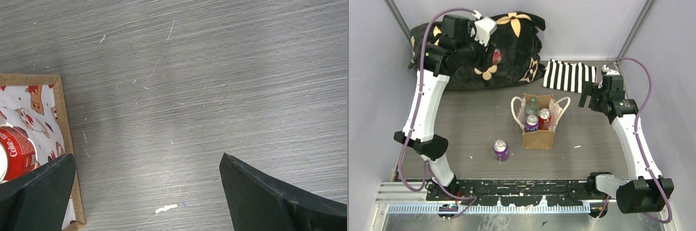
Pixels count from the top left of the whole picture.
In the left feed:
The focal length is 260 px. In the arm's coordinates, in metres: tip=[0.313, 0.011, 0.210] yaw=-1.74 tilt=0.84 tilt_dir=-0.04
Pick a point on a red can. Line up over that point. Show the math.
Red can: at (0, 154)
Spot straight below the gripper: (170, 136)
Gap right in the picture ≈ -0.162 m
Gap up in the picture ≈ -0.012 m
Picture right, in the arm's axes = (cos(yaw), sin(yaw)) = (cos(-1.74), sin(-1.74)) = (-0.168, -0.986)
Picture up, in the arm's axes = (-sin(yaw), cos(yaw)) = (0.986, -0.168)
Move = gap right × picture right + gap up × picture up = -0.162 × (-0.168, -0.986) + (-0.012) × (0.986, -0.168) = (0.015, 0.162) m
New position = tip + move = (0.313, 0.011) + (0.015, 0.162) = (0.328, 0.173) m
Distance to move = √(0.015² + 0.162²) = 0.163 m
Lined up already (within 0.02 m)? 0.163 ≥ 0.02, so no
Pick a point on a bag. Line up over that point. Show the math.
Bag: at (23, 79)
Spot straight below the gripper: (170, 136)
Gap right in the picture ≈ -0.154 m
Gap up in the picture ≈ 0.066 m
Picture right, in the arm's axes = (cos(yaw), sin(yaw)) = (cos(-1.74), sin(-1.74)) = (-0.168, -0.986)
Picture up, in the arm's axes = (-sin(yaw), cos(yaw)) = (0.986, -0.168)
Move = gap right × picture right + gap up × picture up = -0.154 × (-0.168, -0.986) + 0.066 × (0.986, -0.168) = (0.091, 0.141) m
New position = tip + move = (0.313, 0.011) + (0.091, 0.141) = (0.404, 0.152) m
Distance to move = √(0.091² + 0.141²) = 0.168 m
Lined up already (within 0.02 m)? 0.168 ≥ 0.02, so no
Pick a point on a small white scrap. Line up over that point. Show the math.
Small white scrap: at (166, 209)
Spot straight below the gripper: (170, 136)
Gap right in the picture ≈ -0.005 m
Gap up in the picture ≈ -0.101 m
Picture right, in the arm's axes = (cos(yaw), sin(yaw)) = (cos(-1.74), sin(-1.74)) = (-0.168, -0.986)
Picture up, in the arm's axes = (-sin(yaw), cos(yaw)) = (0.986, -0.168)
Move = gap right × picture right + gap up × picture up = -0.005 × (-0.168, -0.986) + (-0.101) × (0.986, -0.168) = (-0.099, 0.022) m
New position = tip + move = (0.313, 0.011) + (-0.099, 0.022) = (0.214, 0.033) m
Distance to move = √((-0.099)² + 0.022²) = 0.101 m
Lined up already (within 0.02 m)? 0.101 ≥ 0.02, so no
